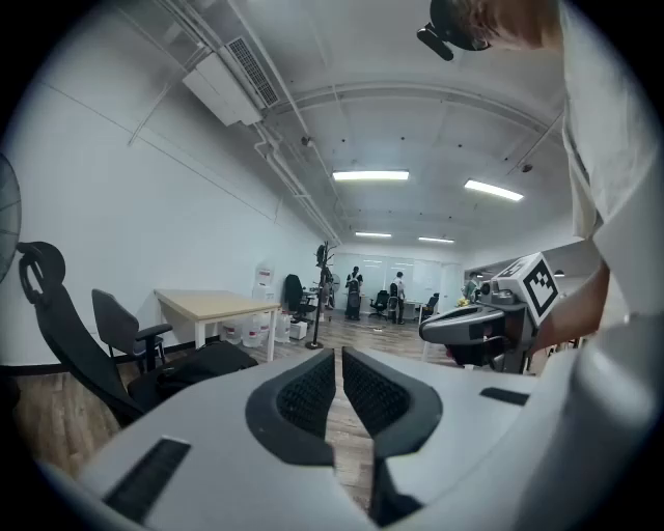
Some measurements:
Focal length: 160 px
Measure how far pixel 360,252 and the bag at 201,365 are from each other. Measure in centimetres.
606.0

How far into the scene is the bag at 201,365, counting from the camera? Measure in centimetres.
39.3

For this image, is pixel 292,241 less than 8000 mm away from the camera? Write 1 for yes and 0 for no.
1

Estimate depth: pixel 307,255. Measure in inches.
189.0

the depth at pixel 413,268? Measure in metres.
5.788

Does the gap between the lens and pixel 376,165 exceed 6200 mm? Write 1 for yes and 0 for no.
0

